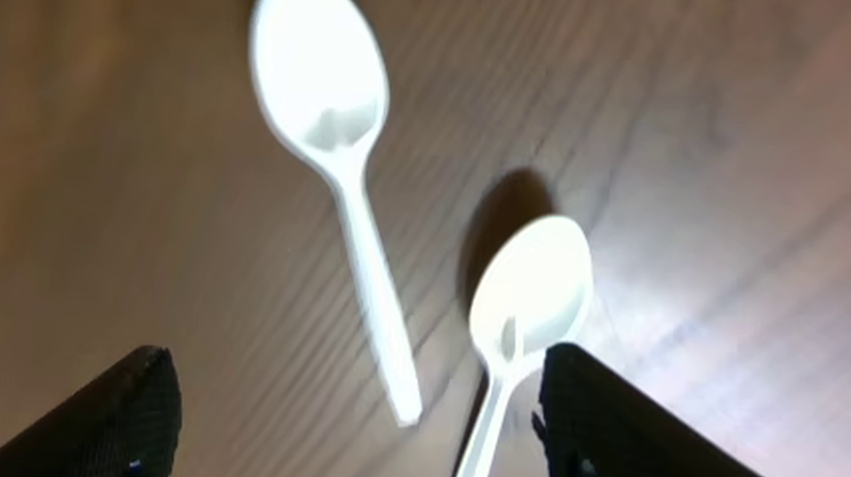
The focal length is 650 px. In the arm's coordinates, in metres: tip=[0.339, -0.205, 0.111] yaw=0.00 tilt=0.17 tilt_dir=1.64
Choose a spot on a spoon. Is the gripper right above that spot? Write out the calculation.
Spoon: pixel (320, 80)
Where the gripper would land: (354, 176)
Offset right in the picture ≈ -0.011 m
Offset up in the picture ≈ 0.031 m
Picture right, in the arm's axes = (cos(yaw), sin(yaw)) = (cos(0.00), sin(0.00)) = (1.000, 0.000)
Picture up, in the arm's axes = (-sin(yaw), cos(yaw)) = (0.000, 1.000)
Move = offset right × picture right + offset up × picture up = -0.011 × (1.000, 0.000) + 0.031 × (0.000, 1.000) = (-0.011, 0.031) m
New position = tip + move = (0.339, -0.205) + (-0.011, 0.031) = (0.328, -0.174) m
Distance to move = √((-0.011)² + 0.031²) = 0.033 m
Lined up (within 0.02 m)? 0.033 ≥ 0.02, so no
